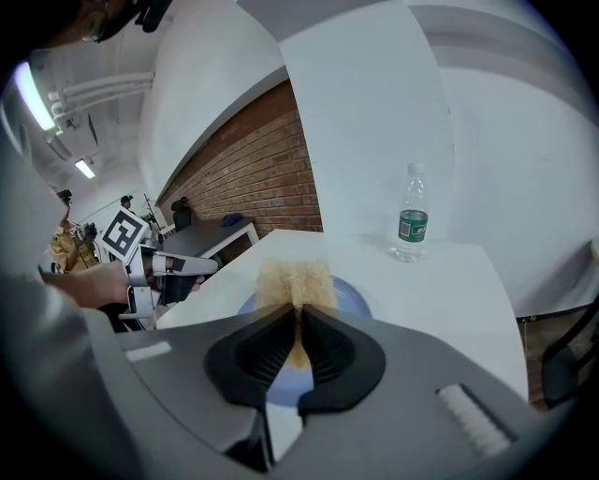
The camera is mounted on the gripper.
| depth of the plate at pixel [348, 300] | 24.1 centimeters |
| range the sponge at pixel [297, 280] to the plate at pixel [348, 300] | 18.1 centimeters |
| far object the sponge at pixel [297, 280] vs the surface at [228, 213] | the surface at [228, 213] |
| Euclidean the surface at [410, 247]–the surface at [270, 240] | 50.0 centimeters |
